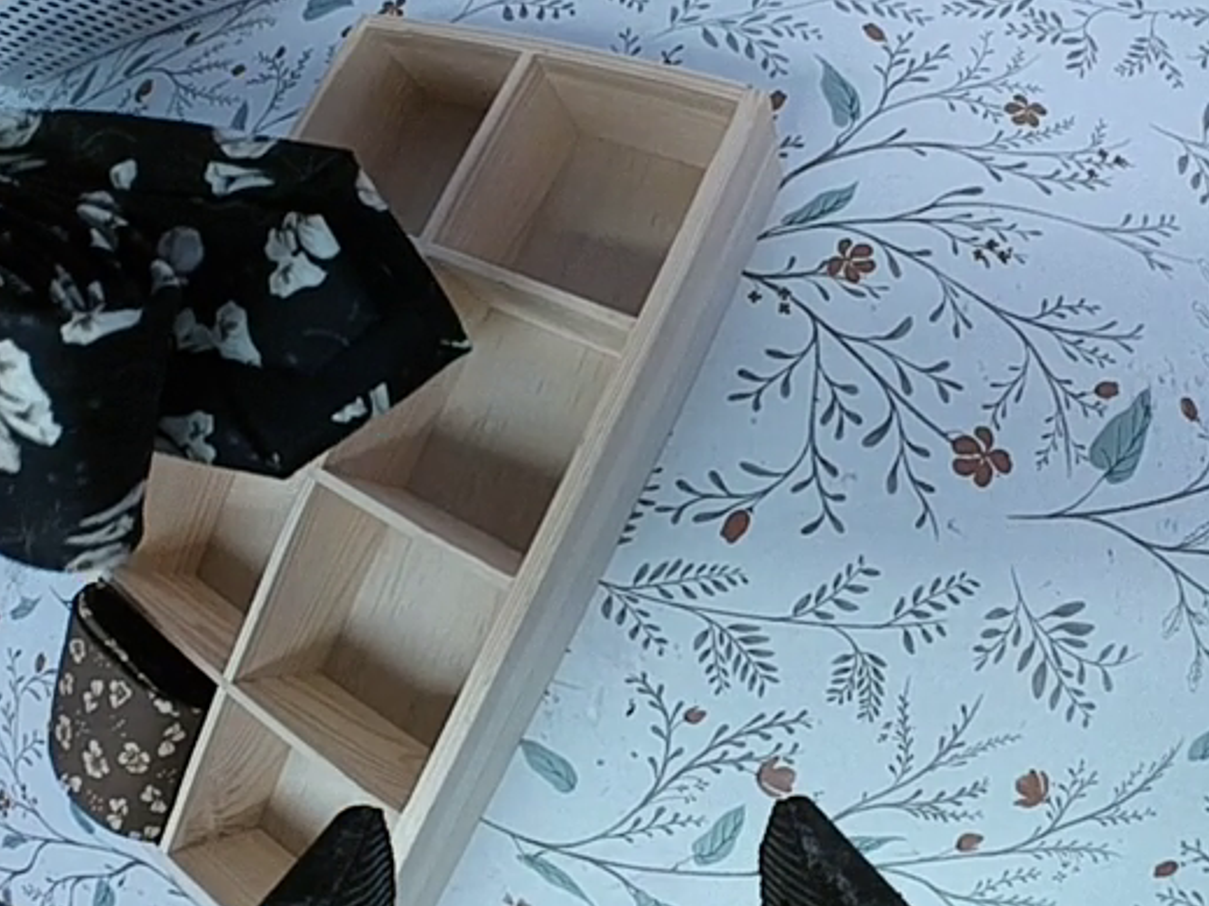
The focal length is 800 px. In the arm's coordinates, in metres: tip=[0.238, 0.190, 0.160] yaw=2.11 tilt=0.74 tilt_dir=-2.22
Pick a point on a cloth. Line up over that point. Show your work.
Cloth: pixel (201, 292)
Where the gripper would land: (732, 703)
Gap right in the image ≈ -0.085 m
Gap up in the image ≈ 0.095 m
Image right, in the arm's axes = (cos(yaw), sin(yaw)) = (cos(2.11), sin(2.11)) = (-0.513, 0.858)
Image up, in the arm's axes = (-sin(yaw), cos(yaw)) = (-0.858, -0.513)
Move = gap right · image right + gap up · image up = -0.085 · (-0.513, 0.858) + 0.095 · (-0.858, -0.513) = (-0.038, -0.122) m
Goal = tip + move = (0.238, 0.190) + (-0.038, -0.122) = (0.200, 0.068) m
Length of the move = √((-0.038)² + (-0.122)²) = 0.128 m
Lined up already (within 0.02 m)? 0.128 ≥ 0.02, so no
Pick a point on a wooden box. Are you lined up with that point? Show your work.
Wooden box: pixel (378, 606)
Where the gripper would land: (732, 703)
Gap right in the image ≈ -0.122 m
Gap up in the image ≈ 0.033 m
Image right, in the arm's axes = (cos(yaw), sin(yaw)) = (cos(2.11), sin(2.11)) = (-0.513, 0.858)
Image up, in the arm's axes = (-sin(yaw), cos(yaw)) = (-0.858, -0.513)
Move = gap right · image right + gap up · image up = -0.122 · (-0.513, 0.858) + 0.033 · (-0.858, -0.513) = (0.034, -0.122) m
Goal = tip + move = (0.238, 0.190) + (0.034, -0.122) = (0.272, 0.068) m
Length of the move = √(0.034² + (-0.122)²) = 0.127 m
Lined up (within 0.02 m)? 0.127 ≥ 0.02, so no
